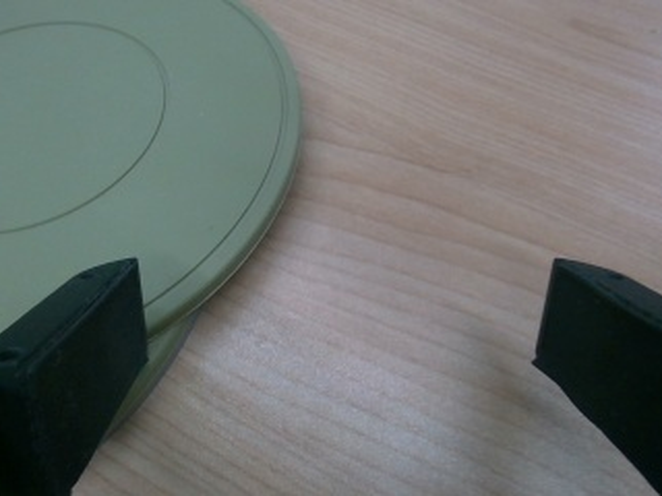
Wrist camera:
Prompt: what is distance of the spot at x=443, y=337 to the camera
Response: 11.6 centimeters.

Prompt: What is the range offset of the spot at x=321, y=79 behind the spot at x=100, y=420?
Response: 8.8 centimeters.

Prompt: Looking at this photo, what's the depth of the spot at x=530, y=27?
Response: 17.4 centimeters.

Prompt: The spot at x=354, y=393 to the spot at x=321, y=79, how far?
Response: 10.6 centimeters.

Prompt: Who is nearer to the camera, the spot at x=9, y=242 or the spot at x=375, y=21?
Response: The spot at x=9, y=242.

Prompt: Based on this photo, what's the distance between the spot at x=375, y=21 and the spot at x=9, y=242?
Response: 14.6 centimeters.

